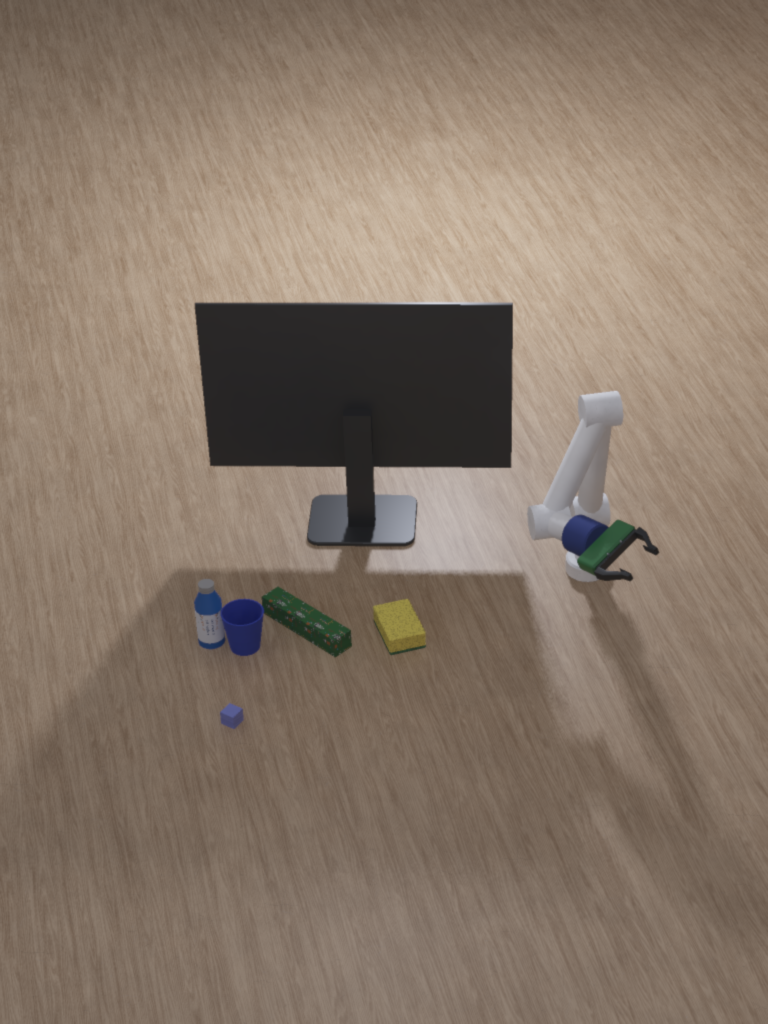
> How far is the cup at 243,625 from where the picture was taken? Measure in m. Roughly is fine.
3.7 m
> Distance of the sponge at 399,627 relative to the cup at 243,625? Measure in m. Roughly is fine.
0.3 m
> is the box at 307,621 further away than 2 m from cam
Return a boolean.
true
